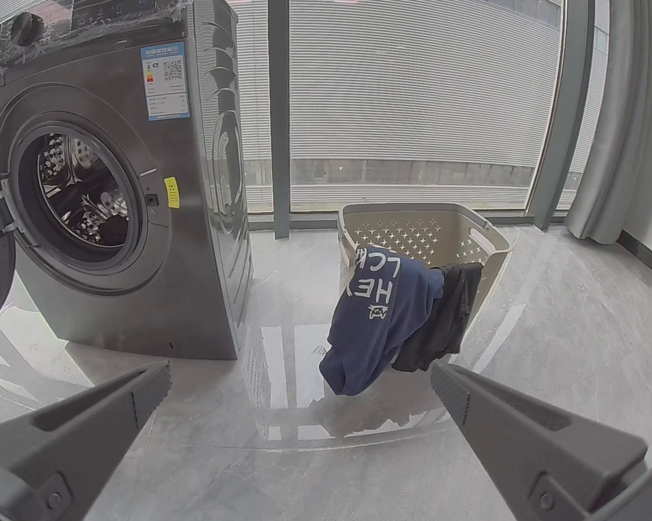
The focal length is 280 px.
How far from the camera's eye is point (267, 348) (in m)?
0.753

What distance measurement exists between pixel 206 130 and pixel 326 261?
2.541 feet

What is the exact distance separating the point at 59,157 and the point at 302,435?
907 millimetres

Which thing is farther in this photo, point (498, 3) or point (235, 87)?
point (498, 3)

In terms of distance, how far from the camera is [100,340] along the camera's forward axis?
0.621 metres

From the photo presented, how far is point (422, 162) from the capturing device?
1293mm

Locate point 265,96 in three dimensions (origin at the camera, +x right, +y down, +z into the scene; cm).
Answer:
(-23.5, -66.2, 98.5)

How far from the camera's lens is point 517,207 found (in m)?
1.544

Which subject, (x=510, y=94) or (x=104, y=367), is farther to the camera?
(x=510, y=94)

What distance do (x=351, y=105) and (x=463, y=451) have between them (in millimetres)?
1238

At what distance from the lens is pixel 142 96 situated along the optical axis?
0.309 meters

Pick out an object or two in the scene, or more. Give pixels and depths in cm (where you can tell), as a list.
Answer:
- curtain (627, 81)
- basket (422, 233): 79.1 cm
- shirt (374, 314): 50.3 cm

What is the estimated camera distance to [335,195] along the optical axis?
1.331 meters

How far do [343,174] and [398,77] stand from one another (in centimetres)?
50.6

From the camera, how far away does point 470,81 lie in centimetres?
107.7

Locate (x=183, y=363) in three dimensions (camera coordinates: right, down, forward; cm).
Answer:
(-37.4, 28.7, 67.7)

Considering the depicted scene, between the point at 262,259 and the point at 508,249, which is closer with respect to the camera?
the point at 508,249

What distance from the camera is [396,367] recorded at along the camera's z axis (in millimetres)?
639
